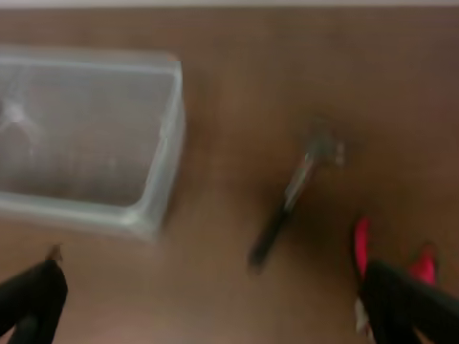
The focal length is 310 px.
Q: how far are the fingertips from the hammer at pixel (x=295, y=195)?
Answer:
0.280 meters away.
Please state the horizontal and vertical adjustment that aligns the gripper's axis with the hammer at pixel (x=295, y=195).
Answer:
Move the gripper 0.096 meters to the right and 0.103 meters down.
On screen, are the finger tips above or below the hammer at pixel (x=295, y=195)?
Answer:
In the picture, the finger tips are below the hammer at pixel (x=295, y=195).
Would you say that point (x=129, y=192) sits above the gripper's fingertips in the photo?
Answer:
Yes.
